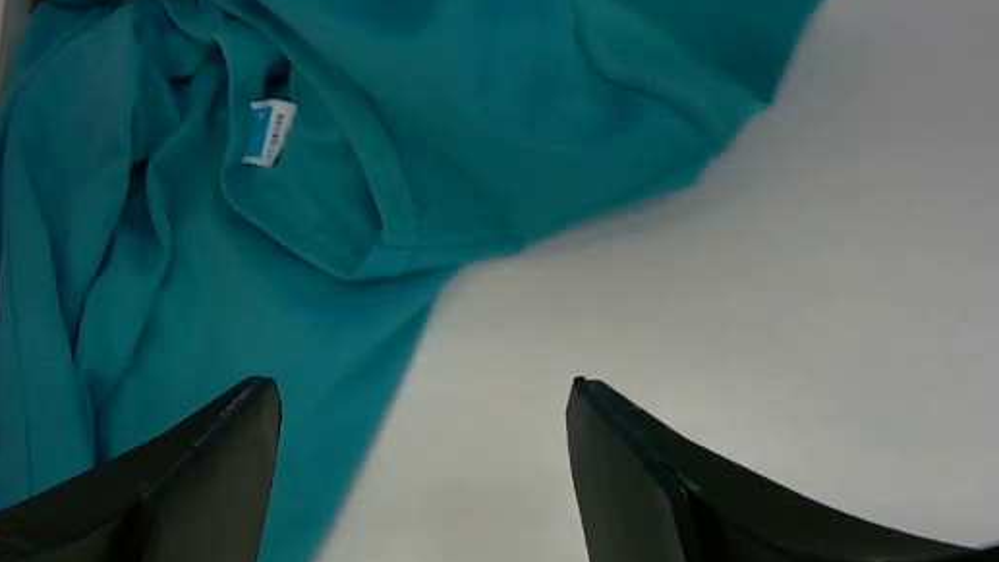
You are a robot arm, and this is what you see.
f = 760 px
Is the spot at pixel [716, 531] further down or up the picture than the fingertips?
In the picture, the spot at pixel [716, 531] appears further down.
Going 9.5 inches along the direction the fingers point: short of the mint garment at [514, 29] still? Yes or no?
No
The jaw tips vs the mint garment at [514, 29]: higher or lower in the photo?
In the photo, the jaw tips appear lower than the mint garment at [514, 29].
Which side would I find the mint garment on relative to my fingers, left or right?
That's right.
